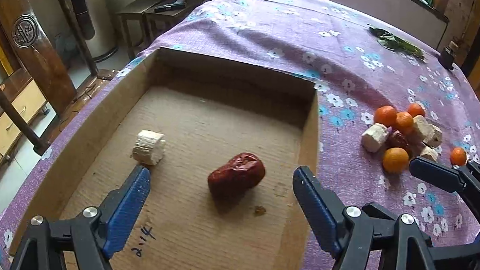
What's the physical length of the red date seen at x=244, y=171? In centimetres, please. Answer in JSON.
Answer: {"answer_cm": 4.7}
